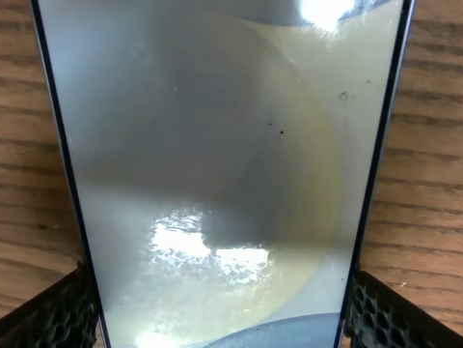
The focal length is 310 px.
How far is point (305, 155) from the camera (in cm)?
7.6
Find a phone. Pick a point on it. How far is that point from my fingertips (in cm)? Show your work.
Where the fingertips would meet: at (223, 285), depth ≈ 9.5 cm
Phone: at (222, 96), depth ≈ 7.1 cm
Forward = object depth − fingertip depth = 7.1 − 9.5 = -2.4 cm
Right of the fingertips ≈ 0.0 cm
Down from the fingertips ≈ -5.1 cm
Distance = √(forward² + right² + down²) = √((-2.4)² + 0.0² + (-5.1)²) = 5.6 cm
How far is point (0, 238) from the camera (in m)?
0.093
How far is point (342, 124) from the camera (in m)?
0.074
